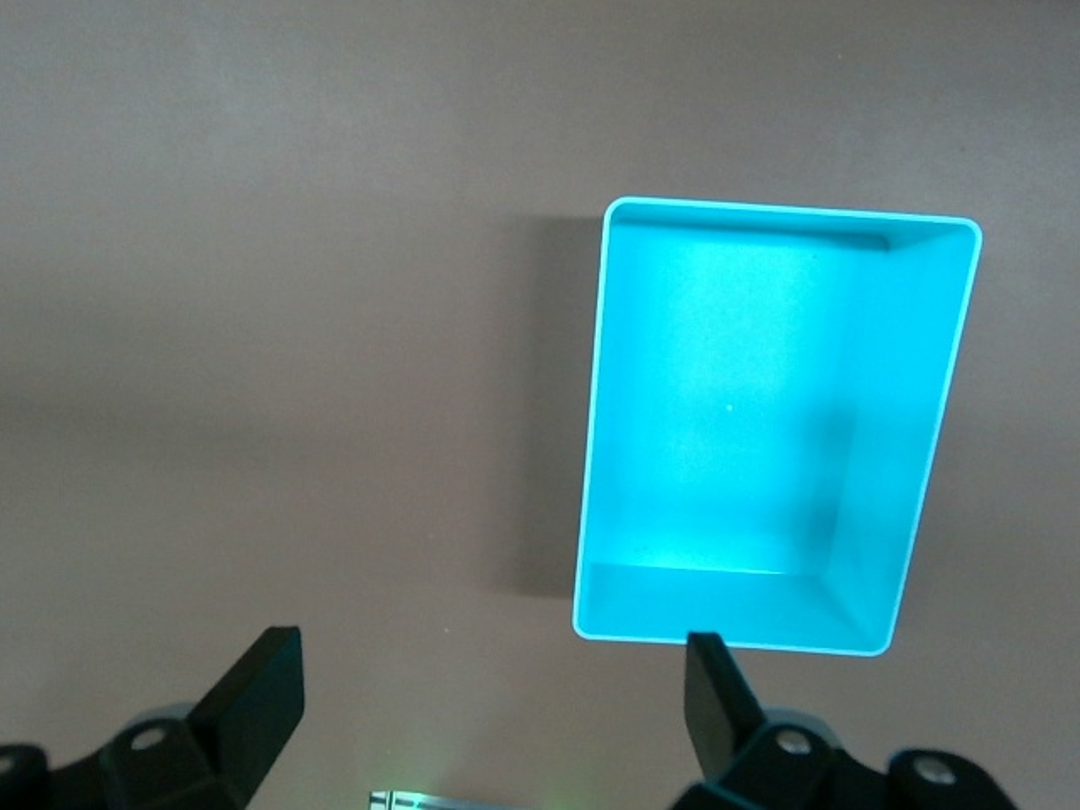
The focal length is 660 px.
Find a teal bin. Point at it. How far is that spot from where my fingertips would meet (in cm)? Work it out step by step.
Where the fingertips would meet: at (501, 645), depth ≈ 16.4 cm
Teal bin: at (778, 341), depth ≈ 53.1 cm
Forward = object depth - fingertip depth = 53.1 - 16.4 = 36.7 cm
Right of the fingertips ≈ 20.2 cm
Down from the fingertips ≈ -11.3 cm
Straight-line distance = sqrt(forward^2 + right^2 + down^2) = sqrt(36.7^2 + 20.2^2 + (-11.3)^2) = 43.4 cm
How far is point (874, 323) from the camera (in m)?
0.512
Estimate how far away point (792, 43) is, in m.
0.477
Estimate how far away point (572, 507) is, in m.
0.575
